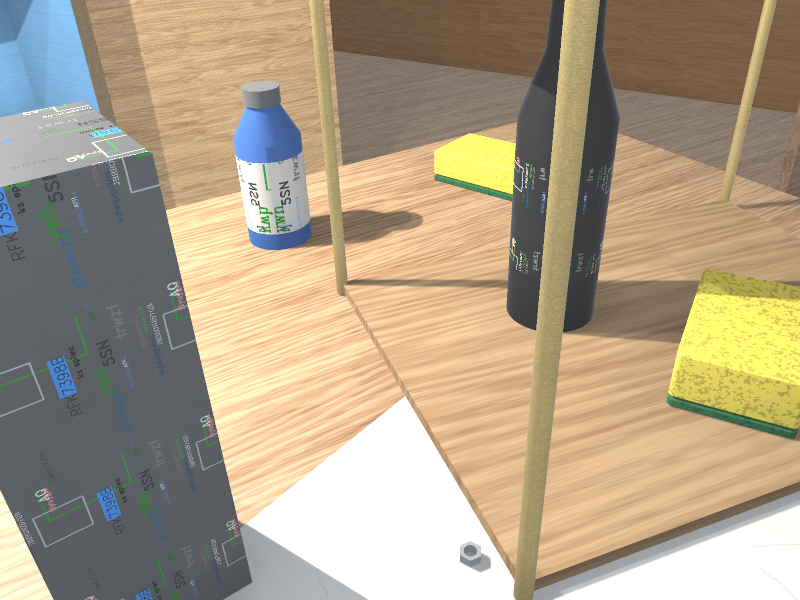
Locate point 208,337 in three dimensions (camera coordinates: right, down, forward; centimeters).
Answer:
(-13.5, 2.6, 49.3)

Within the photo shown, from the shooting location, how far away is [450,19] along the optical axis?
135.00 inches

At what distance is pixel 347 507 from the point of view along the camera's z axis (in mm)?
358

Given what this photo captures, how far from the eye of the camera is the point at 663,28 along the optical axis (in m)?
2.899

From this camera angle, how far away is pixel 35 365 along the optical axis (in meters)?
0.217

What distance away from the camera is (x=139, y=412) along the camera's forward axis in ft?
0.810

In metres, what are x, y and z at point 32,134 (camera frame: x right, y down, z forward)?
(-0.120, -0.054, 0.228)

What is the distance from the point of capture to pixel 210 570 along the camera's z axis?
30.2 centimetres

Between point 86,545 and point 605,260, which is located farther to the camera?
point 605,260

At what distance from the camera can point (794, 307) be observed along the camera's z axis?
416 millimetres

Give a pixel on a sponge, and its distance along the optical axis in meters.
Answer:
(741,354), 0.379 meters

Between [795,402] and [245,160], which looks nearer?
[795,402]

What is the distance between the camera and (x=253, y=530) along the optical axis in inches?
13.69

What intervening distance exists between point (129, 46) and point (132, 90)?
3.68 inches

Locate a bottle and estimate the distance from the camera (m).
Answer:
(271, 170), 0.562 m

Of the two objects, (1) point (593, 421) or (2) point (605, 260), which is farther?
(2) point (605, 260)

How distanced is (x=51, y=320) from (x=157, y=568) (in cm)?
12.4

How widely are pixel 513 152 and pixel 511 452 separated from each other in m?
0.389

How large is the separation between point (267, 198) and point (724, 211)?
1.297 feet
